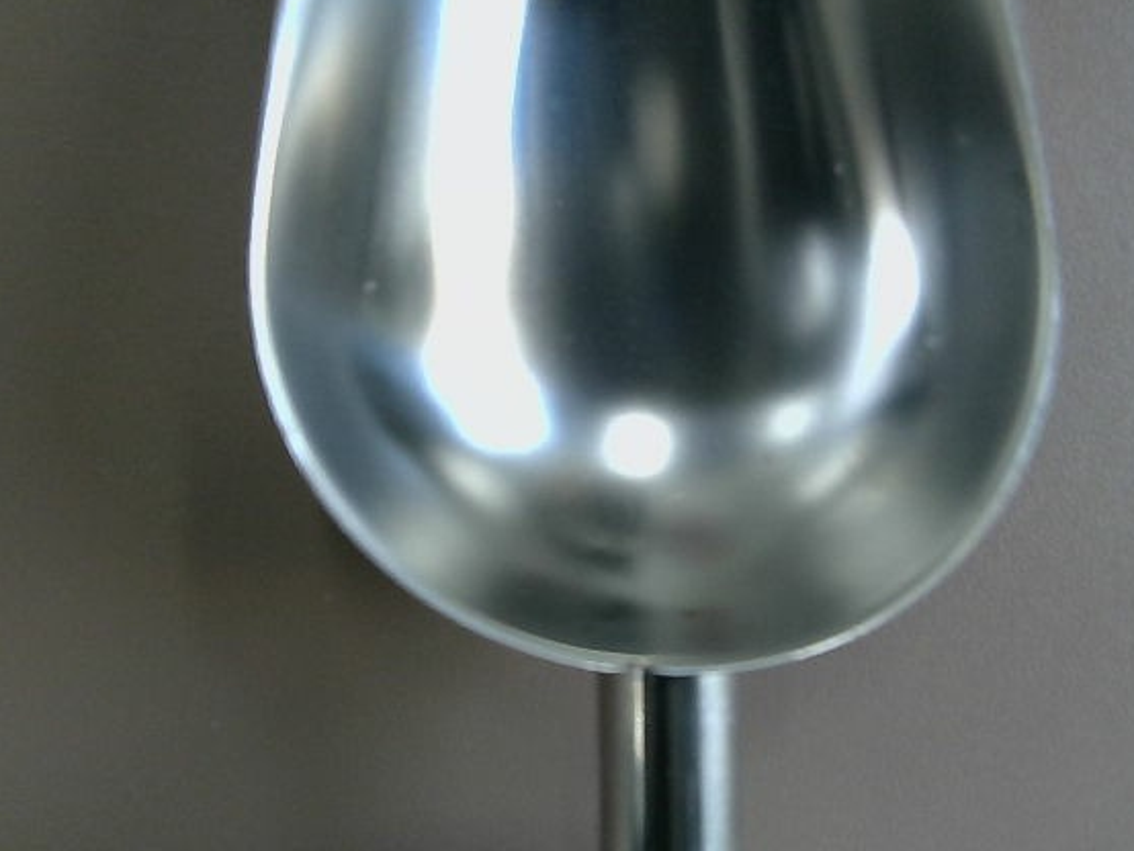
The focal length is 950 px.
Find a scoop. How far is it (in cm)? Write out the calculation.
Pixel: (656, 283)
Edges: (279, 425), (1038, 425)
Size in the image = 1038 - 279 = 759 px
Actual size ≈ 11.7 cm
Depth = focal length * actual size / size in the image = 950 * 11.7 / 759 = 14.6 cm
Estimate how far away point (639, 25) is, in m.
0.144
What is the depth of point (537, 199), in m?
0.144
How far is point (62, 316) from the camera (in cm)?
15.7
